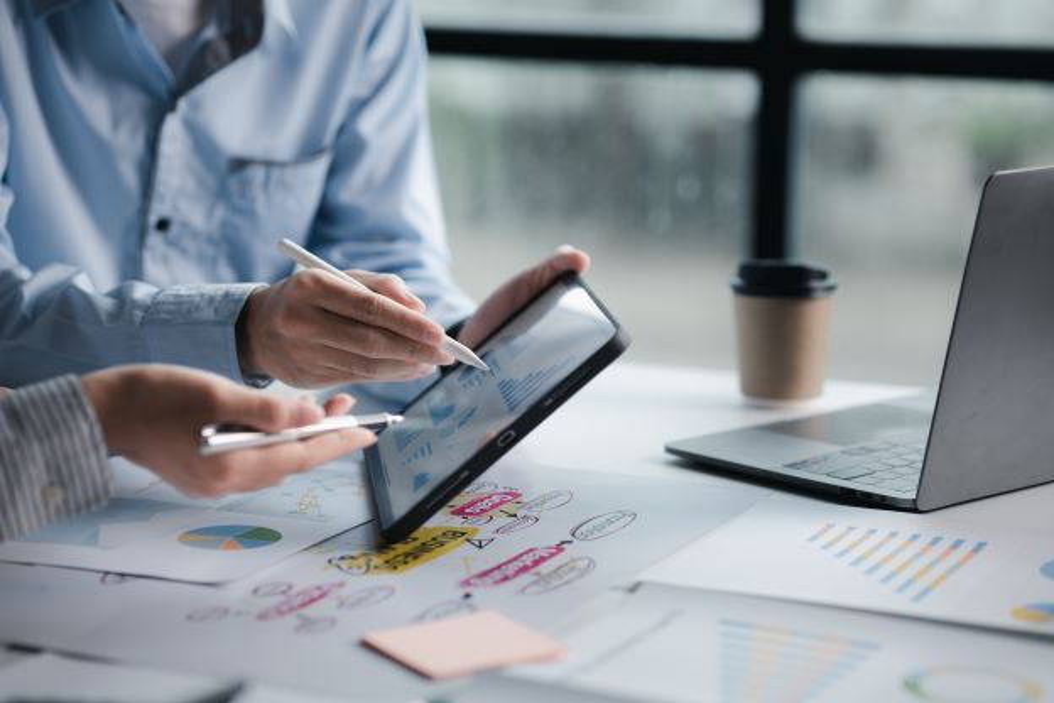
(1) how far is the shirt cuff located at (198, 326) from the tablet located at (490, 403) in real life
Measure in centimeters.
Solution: Roughly 24.2 cm in a straight line.
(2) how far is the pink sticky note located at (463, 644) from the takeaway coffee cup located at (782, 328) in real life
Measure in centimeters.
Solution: Roughly 54.8 cm in a straight line.
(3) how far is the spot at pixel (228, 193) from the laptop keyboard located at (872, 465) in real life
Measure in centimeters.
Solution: Roughly 60.8 cm in a straight line.
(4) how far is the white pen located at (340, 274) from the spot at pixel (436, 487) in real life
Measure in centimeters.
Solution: Roughly 17.8 cm in a straight line.
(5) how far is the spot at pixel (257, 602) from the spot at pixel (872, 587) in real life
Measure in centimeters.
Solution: Roughly 34.2 cm in a straight line.
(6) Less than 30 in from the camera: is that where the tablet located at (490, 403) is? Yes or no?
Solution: no
